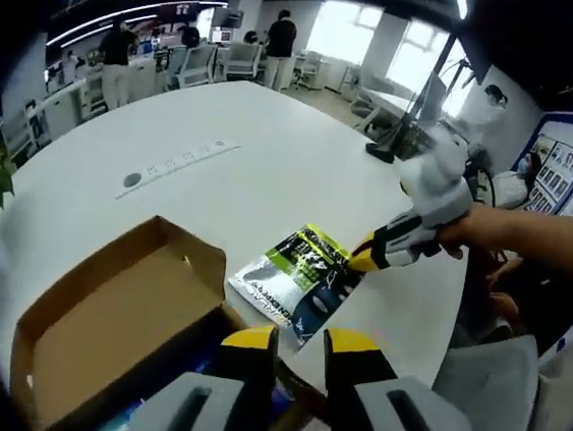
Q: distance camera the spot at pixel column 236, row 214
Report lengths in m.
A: 0.328 m
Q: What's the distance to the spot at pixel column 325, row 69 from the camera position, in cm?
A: 365.2 cm
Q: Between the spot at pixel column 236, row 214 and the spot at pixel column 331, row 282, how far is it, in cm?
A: 17.4 cm
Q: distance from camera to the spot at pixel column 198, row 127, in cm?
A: 50.3 cm
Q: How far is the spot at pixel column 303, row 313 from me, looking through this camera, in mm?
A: 237 mm
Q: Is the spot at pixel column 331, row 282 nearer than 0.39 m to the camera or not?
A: Yes
